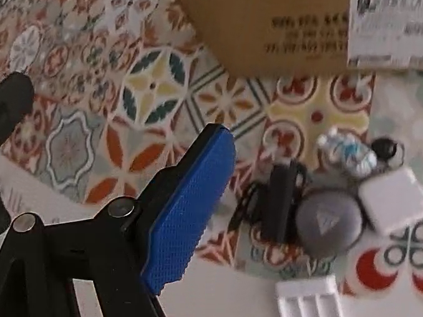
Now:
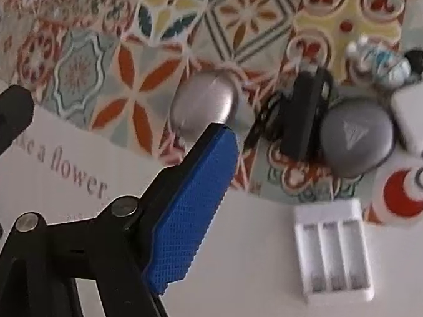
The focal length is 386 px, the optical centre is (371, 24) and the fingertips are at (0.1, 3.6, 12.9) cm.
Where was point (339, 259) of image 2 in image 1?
out of view
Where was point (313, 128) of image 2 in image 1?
[289, 214]
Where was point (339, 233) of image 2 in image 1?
[317, 304]
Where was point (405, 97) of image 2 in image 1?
[371, 187]
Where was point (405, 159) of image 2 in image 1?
[375, 240]
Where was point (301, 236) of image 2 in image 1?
[284, 307]
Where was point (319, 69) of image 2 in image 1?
[293, 161]
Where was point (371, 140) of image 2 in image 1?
[342, 226]
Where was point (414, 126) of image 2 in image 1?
[380, 214]
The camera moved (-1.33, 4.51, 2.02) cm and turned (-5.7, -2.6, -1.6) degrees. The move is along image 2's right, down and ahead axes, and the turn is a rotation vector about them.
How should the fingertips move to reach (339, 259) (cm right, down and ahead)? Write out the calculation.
Match in image 1: out of view, so can't triangulate
Depth by eye ≈ 23.3 cm
Right of the camera ≈ -2.2 cm
Down from the camera ≈ 16.5 cm
Offset = (right, down, depth) - fingertips = (-2.2, 16.5, 23.3) - (0.1, 3.6, 12.9) = (-2.3, 12.9, 10.4) cm
Would the fingertips close on that exact spot? no
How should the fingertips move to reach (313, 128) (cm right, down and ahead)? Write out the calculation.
Match in image 1: (289, 214)
Lens distortion: too large to triangulate
Depth by eye ≈ 25.6 cm
Right of the camera ≈ -3.9 cm
Down from the camera ≈ 7.1 cm
Offset = (right, down, depth) - fingertips = (-3.9, 7.1, 25.6) - (0.1, 3.6, 12.9) = (-4.0, 3.5, 12.7) cm
Would the fingertips close on that exact spot? no
